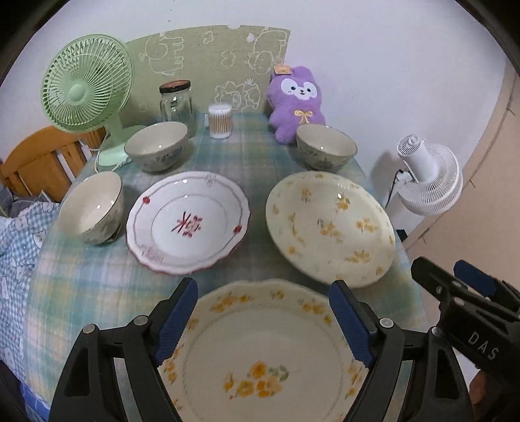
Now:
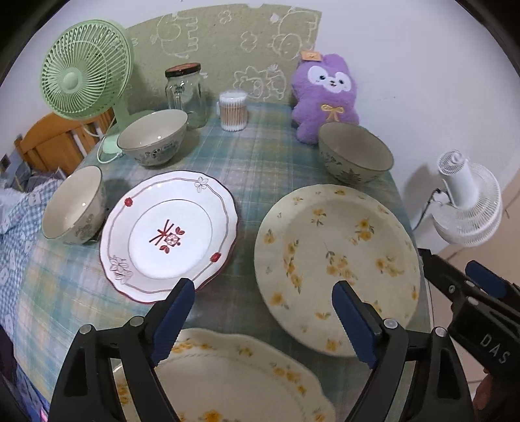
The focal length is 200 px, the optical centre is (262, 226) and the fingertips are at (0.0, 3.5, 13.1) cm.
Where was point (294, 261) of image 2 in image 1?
[295, 227]
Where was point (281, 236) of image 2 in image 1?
[283, 209]
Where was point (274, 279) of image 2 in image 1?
[286, 238]
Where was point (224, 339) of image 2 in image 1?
[259, 287]
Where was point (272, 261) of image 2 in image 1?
[281, 226]
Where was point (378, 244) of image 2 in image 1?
[355, 210]
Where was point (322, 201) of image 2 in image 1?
[307, 184]
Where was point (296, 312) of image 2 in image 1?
[307, 258]
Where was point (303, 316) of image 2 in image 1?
[313, 260]
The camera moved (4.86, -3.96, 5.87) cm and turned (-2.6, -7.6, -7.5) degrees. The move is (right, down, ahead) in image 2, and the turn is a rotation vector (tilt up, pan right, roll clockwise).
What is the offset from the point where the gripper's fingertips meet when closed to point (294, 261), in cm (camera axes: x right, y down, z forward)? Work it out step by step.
Match in image 1: (295, 227)
Lens distortion: small
With the camera's turn undone = (295, 227) rotated by (2.6, 7.6, 7.5) degrees = (323, 224)
Parallax in y = 224 - 261 = -37 px
Pixels from centre = 224 - 226 = -2 px
Depth = (focal length · move down - pixels from centre · move ahead) / parallax = (200 · (-3.96) - (-2) · 5.87) / (-37) = (-792 - (-11.74)) / (-37) = -780.26 / (-37) = 21.1 cm
Right of the camera ≈ 3.5 cm
Down from the camera ≈ 3.8 cm
Offset = (right, down, depth) - fingertips = (3.5, 3.8, 21.1) - (0.0, 3.5, 13.1) = (3.5, 0.3, 8.0) cm
Would the fingertips close on that exact spot? no
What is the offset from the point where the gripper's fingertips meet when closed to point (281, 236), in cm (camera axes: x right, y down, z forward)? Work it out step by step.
Match in image 1: (283, 209)
Lens distortion: small
With the camera's turn undone = (283, 209) rotated by (2.6, 7.6, 7.5) degrees = (313, 204)
Parallax in x = 313 - 281 = 32 px
Pixels from centre = 313 - 262 = 51 px
Depth = (focal length · move right - pixels from centre · move ahead) / parallax = (200 · 4.86 - 51 · 5.87) / 32 = (972 - 299.37) / 32 = 672.63 / 32 = 21.0 cm
Right of the camera = (x - centre x) · depth / focal length = (281 - 262) · 21.0 / 200 = 2.0 cm
Down from the camera = (y - centre y) · depth / focal length = (236 - 226) · 21.0 / 200 = 1.1 cm
Offset = (right, down, depth) - fingertips = (2.0, 1.1, 21.0) - (0.0, 3.5, 13.1) = (2.0, -2.4, 7.9) cm
Would the fingertips close on that exact spot? no
